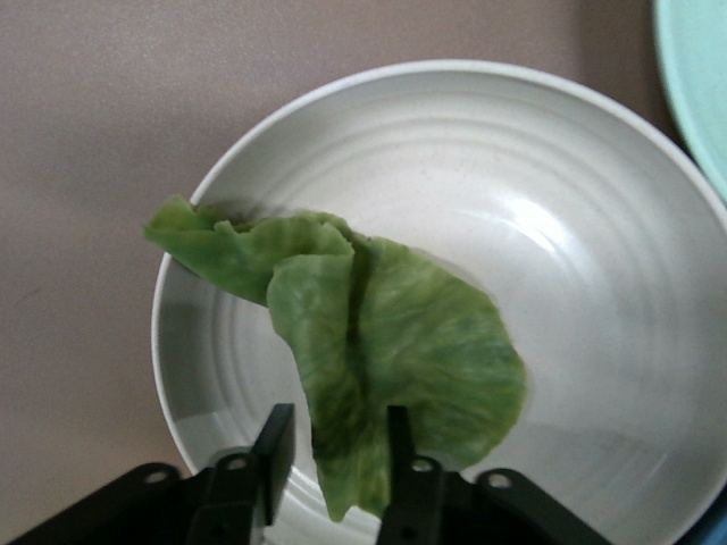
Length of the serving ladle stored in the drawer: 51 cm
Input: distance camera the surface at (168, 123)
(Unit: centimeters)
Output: The surface at (168, 123) has a depth from the camera of 16.5 centimeters.
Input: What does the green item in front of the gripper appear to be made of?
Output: It appears to be leafy vegetable matter, such as cabbage or lettuce.
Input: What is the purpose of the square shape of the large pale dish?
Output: The dish is round, not square.
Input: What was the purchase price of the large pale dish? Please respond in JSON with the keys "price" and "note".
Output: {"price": null, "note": "The price cannot be determined from the photo."}
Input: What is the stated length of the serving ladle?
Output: The stated length of the serving ladle is 51 cm.
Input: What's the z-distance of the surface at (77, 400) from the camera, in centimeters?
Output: From the viewpoint of this photo, the surface at (77, 400) is 20.1 centimeters away.
